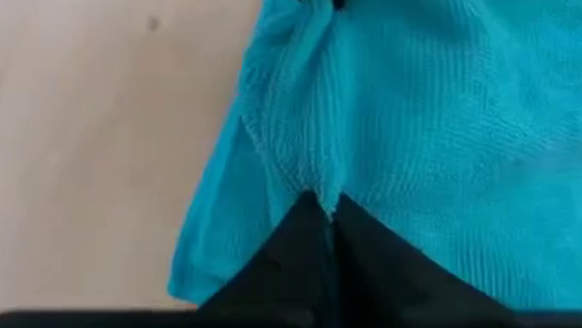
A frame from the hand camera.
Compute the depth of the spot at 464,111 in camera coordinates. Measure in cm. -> Around 13.4cm.
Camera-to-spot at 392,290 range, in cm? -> Around 6.4cm.
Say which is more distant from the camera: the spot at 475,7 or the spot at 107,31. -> The spot at 107,31.
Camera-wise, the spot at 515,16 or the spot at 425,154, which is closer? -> The spot at 425,154.
